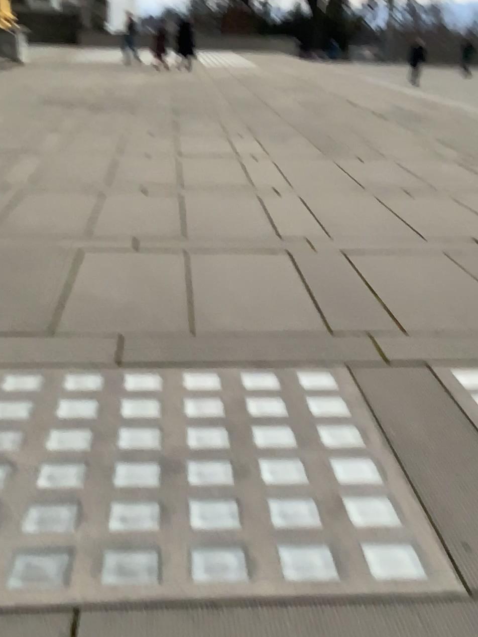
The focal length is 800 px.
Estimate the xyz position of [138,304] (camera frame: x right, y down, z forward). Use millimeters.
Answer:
(-561, -77, 4498)

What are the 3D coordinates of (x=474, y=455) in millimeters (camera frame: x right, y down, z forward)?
(892, 519, 3040)

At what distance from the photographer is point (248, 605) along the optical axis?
7.11 feet

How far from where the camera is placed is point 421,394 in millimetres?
3528

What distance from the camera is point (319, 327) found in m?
4.29

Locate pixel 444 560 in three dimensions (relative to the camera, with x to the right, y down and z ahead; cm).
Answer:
(62, 73, 240)

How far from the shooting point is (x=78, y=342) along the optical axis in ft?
13.0

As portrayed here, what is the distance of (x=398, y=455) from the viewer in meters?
3.00

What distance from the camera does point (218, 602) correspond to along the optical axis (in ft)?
7.12

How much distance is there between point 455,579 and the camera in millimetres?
2326

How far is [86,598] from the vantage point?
2164 mm

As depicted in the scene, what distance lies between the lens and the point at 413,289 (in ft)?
15.9
